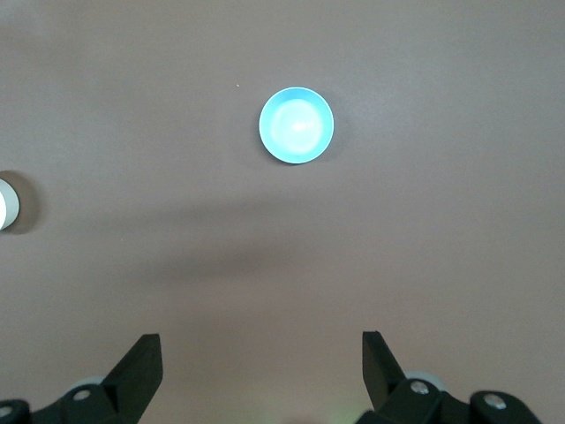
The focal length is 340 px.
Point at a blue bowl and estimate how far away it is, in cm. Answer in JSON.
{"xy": [297, 126], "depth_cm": 58.9}
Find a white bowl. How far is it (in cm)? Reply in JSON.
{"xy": [4, 201], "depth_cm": 58.9}
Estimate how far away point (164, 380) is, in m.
0.690
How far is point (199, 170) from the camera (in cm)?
61.0
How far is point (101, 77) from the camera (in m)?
0.589
